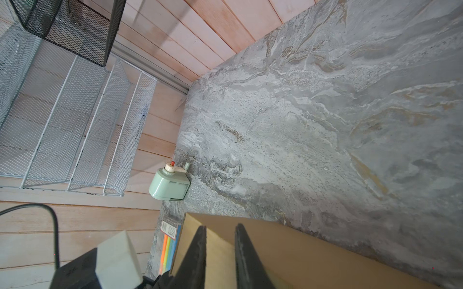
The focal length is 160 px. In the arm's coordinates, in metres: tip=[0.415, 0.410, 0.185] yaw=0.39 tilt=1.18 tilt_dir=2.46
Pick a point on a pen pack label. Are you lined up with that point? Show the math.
Pen pack label: at (168, 227)
Spot straight below the gripper: (324, 231)
Gap right in the image ~ -0.368 m
Gap up in the image ~ 0.012 m
Image right, in the arm's axes = (cos(yaw), sin(yaw)) = (cos(0.39), sin(0.39)) = (0.925, 0.380)
Image up, in the arm's axes = (-sin(yaw), cos(yaw)) = (-0.380, 0.925)
Move = gap right * image right + gap up * image up = -0.368 * (0.925, 0.380) + 0.012 * (-0.380, 0.925) = (-0.345, -0.129) m
Goal = tip + move = (0.415, 0.410) + (-0.345, -0.129) = (0.070, 0.281) m
Length of the move = sqrt((-0.345)**2 + (-0.129)**2) = 0.368 m
Lined up (within 0.02 m)? 0.368 >= 0.02, so no
